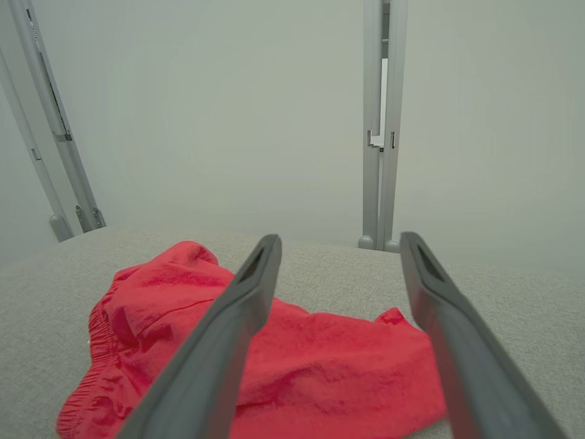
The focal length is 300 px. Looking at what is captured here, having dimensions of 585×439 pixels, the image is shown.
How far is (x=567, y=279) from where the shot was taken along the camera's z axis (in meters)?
0.341

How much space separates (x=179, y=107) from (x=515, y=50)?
31.22 inches

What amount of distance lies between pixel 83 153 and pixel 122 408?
3.666 ft

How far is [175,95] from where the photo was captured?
0.844 meters

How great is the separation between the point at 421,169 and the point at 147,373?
59.9cm

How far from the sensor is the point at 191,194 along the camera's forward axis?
3.156 feet

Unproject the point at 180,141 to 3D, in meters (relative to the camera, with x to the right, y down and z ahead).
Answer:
(-0.318, -0.222, 0.900)

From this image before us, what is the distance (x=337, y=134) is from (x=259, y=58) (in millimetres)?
252

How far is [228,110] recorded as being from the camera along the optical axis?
0.791 m

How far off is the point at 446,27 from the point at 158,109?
755 mm

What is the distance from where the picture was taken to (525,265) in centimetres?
60.4

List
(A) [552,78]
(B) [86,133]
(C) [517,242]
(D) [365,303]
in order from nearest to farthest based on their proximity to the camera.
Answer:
(D) [365,303], (A) [552,78], (C) [517,242], (B) [86,133]

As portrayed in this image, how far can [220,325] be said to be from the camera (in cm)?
7.5

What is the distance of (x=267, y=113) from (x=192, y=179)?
13.04 inches

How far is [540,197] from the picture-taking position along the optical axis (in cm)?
54.6

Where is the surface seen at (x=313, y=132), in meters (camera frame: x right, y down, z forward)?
(0.051, -0.207, 0.715)

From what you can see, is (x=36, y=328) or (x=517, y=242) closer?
(x=36, y=328)

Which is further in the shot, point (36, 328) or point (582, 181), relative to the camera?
point (582, 181)

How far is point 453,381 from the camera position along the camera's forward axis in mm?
63

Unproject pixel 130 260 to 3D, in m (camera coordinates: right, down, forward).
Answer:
(-0.239, 0.061, 0.476)

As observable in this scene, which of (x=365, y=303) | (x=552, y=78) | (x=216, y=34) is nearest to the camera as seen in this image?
(x=365, y=303)

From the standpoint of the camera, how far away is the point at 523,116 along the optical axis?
1.675 feet
